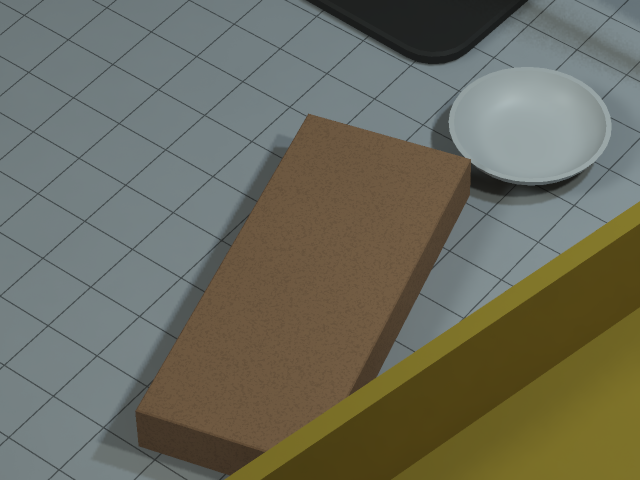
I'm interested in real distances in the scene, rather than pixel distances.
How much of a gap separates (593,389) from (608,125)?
0.182 meters

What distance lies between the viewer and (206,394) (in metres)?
1.452

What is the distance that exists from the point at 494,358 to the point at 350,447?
9.9 centimetres

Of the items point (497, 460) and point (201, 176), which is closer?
point (497, 460)

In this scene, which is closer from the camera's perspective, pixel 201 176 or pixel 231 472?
pixel 231 472

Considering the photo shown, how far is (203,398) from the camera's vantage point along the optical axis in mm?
1450

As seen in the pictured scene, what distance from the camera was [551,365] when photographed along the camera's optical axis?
149.5 centimetres

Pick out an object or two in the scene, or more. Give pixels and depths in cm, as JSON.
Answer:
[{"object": "box", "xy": [305, 294], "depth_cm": 149.8}]

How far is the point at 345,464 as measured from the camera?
140.6 cm

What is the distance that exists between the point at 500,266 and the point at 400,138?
114 mm

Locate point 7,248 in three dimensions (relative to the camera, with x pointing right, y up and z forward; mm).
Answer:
(-175, -5, 1565)

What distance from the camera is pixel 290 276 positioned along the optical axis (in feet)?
4.944

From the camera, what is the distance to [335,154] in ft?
5.146

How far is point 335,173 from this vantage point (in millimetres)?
1559

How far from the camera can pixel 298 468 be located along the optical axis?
137.7 centimetres

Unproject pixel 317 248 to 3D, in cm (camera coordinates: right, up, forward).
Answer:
(-0.1, -0.5, 152.1)

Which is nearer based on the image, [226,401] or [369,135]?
[226,401]

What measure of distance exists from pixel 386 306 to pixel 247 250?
85 mm
